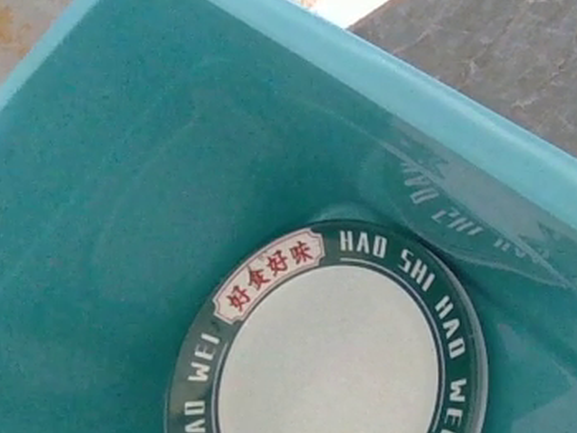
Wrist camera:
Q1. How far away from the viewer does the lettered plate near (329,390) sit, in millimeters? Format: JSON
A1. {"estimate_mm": 331}

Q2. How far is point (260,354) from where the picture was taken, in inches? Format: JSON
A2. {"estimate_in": 14}

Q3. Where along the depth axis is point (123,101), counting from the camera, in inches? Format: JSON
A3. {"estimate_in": 12}

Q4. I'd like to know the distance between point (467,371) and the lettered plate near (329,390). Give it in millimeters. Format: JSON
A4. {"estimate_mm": 80}

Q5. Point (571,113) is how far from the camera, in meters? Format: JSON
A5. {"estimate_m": 0.34}

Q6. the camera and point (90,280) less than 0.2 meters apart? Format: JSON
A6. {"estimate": false}

